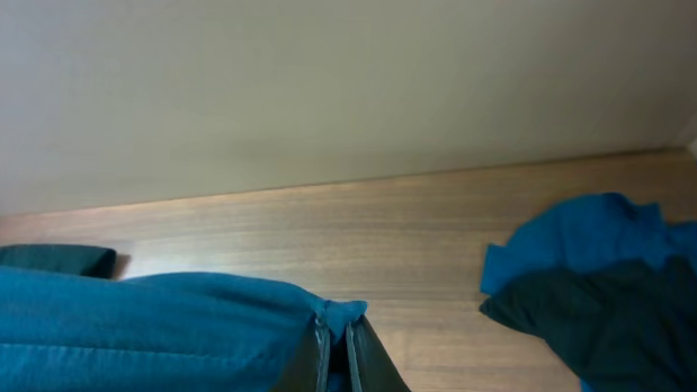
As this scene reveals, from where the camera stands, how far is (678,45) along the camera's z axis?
1.486 feet

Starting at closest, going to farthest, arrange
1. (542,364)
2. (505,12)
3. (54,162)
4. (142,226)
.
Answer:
(505,12), (542,364), (54,162), (142,226)

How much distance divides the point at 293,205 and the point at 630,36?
563mm

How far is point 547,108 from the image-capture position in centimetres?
54.7

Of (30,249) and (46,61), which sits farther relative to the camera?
(30,249)

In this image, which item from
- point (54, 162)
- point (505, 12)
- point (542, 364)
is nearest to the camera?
point (505, 12)

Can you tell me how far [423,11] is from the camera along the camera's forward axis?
418 millimetres

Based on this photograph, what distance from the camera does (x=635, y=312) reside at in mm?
447

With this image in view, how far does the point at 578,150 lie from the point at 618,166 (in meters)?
0.069

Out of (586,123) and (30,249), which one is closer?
(586,123)

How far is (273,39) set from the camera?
450 mm

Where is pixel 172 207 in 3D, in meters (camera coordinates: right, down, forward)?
(-0.372, 0.025, 0.769)

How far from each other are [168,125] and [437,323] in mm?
517

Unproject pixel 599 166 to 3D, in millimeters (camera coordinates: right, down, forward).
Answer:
(431, -51, 625)

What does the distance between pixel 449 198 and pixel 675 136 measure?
37.6cm

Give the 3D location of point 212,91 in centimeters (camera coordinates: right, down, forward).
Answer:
(-19.6, -15.0, 52.0)

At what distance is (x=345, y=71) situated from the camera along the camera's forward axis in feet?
1.609

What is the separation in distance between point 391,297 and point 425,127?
27.3 cm

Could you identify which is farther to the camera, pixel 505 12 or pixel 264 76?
pixel 264 76

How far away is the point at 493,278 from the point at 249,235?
0.430 m

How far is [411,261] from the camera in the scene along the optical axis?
0.592m

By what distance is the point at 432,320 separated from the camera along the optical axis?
53.3 centimetres

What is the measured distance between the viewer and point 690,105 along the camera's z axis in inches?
21.18
